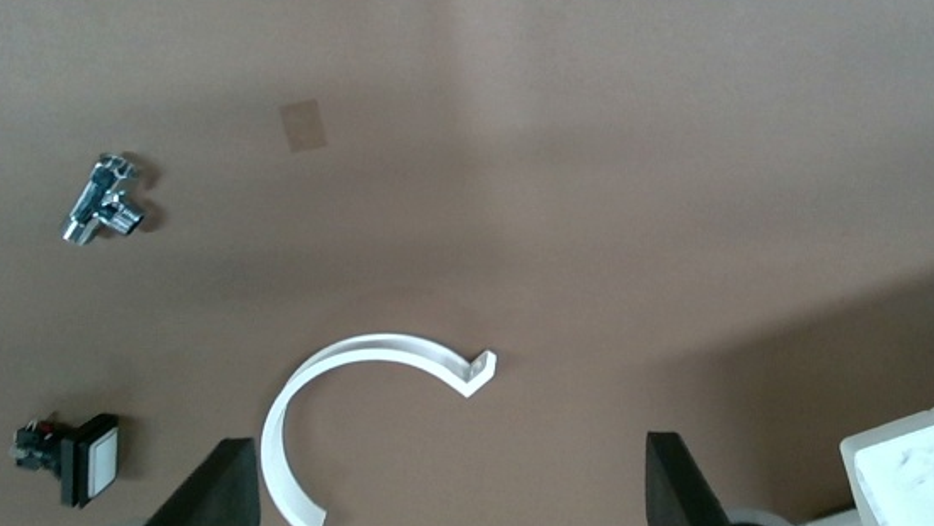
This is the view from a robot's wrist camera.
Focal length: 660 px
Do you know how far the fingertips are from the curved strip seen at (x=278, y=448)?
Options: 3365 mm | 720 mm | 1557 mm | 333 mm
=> 333 mm
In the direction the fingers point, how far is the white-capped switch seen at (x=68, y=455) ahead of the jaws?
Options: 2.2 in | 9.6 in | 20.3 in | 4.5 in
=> 9.6 in
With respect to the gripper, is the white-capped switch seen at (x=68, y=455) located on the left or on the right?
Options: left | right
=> left
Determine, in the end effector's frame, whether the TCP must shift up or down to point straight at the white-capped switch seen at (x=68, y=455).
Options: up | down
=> down
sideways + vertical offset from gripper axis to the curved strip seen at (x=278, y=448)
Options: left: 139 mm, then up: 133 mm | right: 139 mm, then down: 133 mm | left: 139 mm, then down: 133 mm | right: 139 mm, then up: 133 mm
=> left: 139 mm, then down: 133 mm
